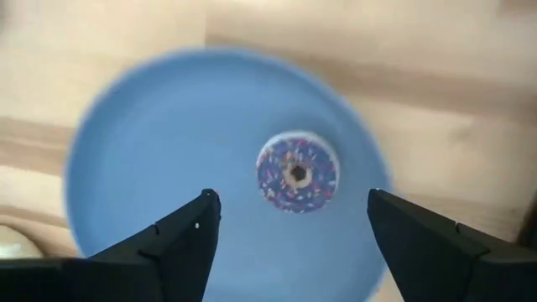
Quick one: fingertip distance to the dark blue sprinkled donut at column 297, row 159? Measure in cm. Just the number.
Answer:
5.2
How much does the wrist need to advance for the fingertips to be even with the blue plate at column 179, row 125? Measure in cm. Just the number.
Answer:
6.9
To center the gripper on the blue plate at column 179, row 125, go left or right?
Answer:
left
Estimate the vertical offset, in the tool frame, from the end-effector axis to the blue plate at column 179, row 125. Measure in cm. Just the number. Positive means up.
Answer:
+1.2
